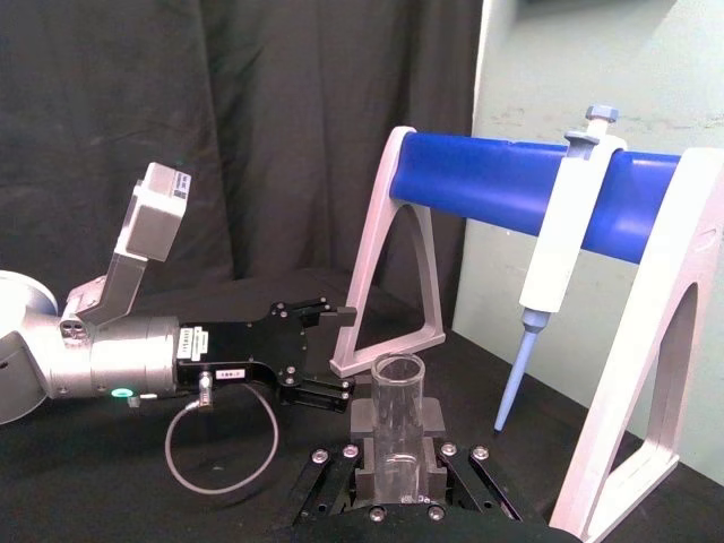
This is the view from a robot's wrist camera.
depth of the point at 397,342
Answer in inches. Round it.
Approximately 23 in.
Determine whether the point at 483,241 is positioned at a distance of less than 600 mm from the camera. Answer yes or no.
no
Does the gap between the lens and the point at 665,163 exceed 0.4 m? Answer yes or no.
no
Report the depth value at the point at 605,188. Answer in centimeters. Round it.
Looks like 30 cm.
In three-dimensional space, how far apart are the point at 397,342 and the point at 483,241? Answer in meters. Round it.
Close to 0.47 m.
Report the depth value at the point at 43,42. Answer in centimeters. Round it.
I'd estimate 55 cm.
